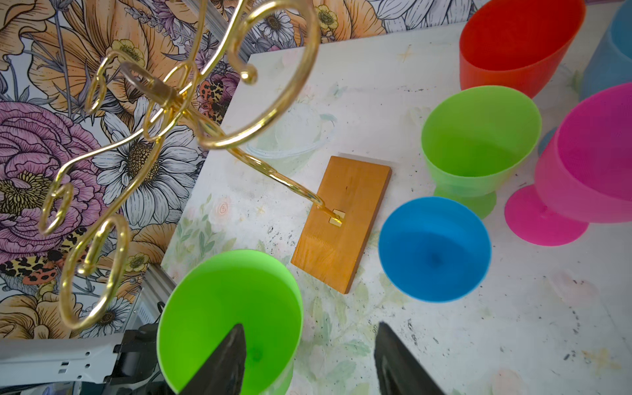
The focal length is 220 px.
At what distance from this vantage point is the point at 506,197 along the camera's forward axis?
0.982 ft

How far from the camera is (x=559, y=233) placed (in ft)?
0.867

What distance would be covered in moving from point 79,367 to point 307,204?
445 mm

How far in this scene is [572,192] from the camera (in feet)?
0.520

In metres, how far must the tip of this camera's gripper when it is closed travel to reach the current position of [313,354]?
0.336

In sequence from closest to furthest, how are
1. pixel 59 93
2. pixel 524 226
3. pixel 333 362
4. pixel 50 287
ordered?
pixel 524 226
pixel 333 362
pixel 59 93
pixel 50 287

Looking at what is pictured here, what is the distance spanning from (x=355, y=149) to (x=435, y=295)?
311mm

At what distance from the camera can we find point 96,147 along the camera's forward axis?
55.0 centimetres

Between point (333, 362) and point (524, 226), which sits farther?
point (333, 362)

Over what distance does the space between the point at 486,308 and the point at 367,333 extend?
161mm

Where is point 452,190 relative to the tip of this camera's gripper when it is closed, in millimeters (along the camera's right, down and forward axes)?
(145, -68, 128)

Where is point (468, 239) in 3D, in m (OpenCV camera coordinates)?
(0.145, 0.026, 0.201)

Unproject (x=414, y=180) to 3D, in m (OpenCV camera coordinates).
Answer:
(0.173, -0.044, 0.365)

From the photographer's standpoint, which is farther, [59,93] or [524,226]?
[59,93]

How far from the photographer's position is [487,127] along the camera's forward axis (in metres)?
0.222

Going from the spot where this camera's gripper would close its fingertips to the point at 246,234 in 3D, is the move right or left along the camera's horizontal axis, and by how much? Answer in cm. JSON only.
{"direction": "left", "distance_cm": 15.0}

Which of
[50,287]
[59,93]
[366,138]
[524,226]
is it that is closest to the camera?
[524,226]

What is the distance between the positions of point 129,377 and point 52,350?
12.3 cm

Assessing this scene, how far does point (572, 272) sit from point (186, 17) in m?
0.939

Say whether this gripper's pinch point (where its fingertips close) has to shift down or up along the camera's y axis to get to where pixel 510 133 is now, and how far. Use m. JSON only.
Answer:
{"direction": "up", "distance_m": 0.117}

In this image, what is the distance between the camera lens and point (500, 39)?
0.750 ft

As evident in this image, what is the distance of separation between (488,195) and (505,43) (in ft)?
0.557

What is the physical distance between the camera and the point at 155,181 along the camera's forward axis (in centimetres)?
66.8

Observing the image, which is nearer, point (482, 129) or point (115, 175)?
point (482, 129)

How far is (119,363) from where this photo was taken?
1.196 ft

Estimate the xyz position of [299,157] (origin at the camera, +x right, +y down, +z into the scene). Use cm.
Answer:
(-2.4, -11.1, 50.9)

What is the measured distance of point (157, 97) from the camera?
0.456 ft
